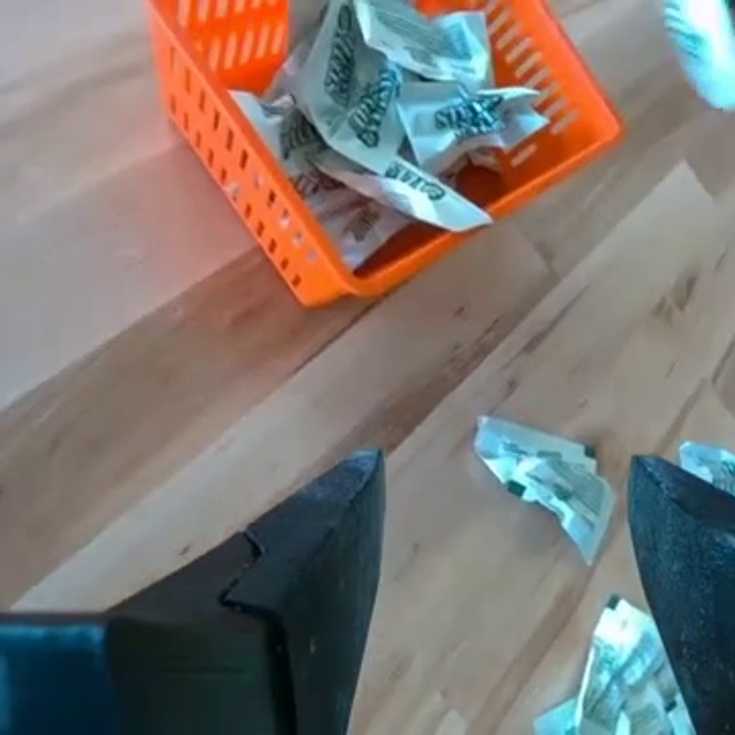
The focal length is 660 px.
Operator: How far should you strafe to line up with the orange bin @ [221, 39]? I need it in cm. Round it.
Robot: left 9 cm
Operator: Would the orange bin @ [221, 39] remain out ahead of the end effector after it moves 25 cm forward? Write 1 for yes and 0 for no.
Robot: 0
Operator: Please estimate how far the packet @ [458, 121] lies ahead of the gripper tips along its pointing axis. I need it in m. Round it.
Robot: 0.16 m
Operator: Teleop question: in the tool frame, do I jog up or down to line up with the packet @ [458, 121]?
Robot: up
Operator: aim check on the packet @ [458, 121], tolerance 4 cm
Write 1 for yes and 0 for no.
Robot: 0
